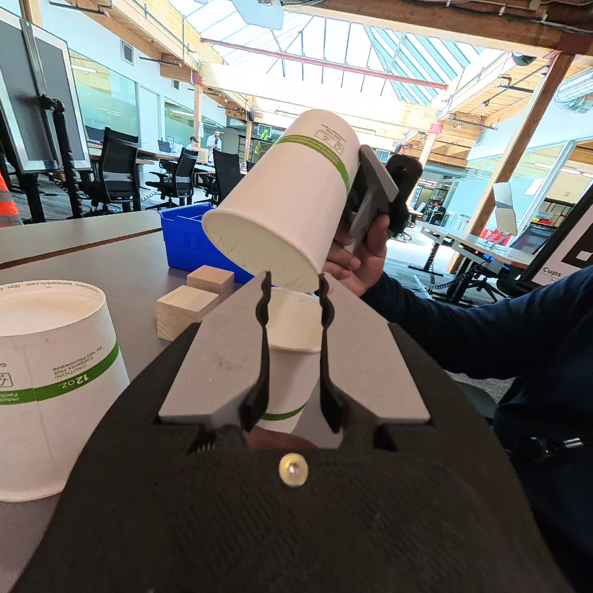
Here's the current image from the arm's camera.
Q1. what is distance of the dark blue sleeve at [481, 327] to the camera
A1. Depth: 41.2 centimetres.

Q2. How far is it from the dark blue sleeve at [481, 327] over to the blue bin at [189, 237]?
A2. 51.8 centimetres

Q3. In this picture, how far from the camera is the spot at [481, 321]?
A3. That's 41.7 centimetres.

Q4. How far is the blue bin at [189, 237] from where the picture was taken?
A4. The blue bin at [189, 237] sits about 43.6 centimetres away.

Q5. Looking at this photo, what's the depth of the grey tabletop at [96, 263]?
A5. Roughly 43.1 centimetres from the viewpoint.

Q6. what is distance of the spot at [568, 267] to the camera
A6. About 62.4 centimetres.

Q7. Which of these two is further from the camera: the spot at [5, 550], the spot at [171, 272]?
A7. Looks like the spot at [171, 272].

